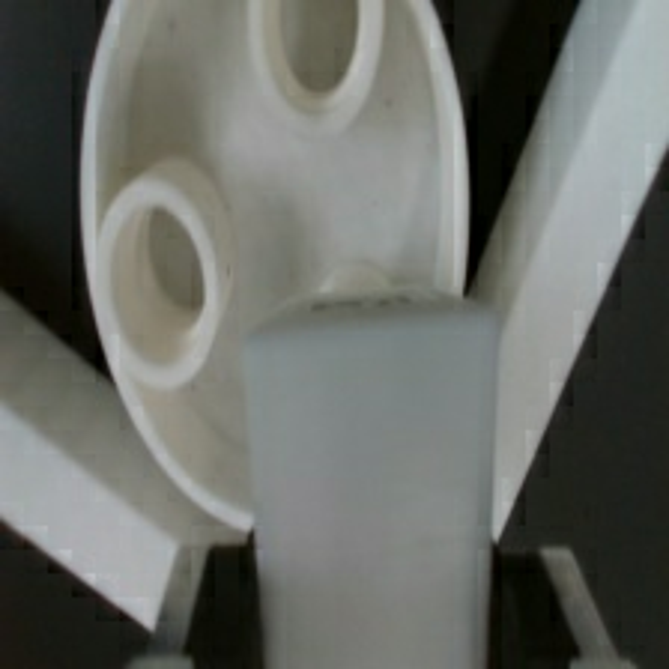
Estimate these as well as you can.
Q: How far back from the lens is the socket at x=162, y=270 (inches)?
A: 5.9 in.
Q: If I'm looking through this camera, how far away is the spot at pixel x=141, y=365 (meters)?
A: 0.135 m.
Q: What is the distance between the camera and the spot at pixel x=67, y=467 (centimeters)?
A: 13.9 cm.
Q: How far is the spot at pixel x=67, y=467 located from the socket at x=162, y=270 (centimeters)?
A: 4.2 cm.
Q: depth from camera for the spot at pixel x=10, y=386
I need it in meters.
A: 0.135 m.
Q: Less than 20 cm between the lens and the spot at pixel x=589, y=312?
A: Yes.
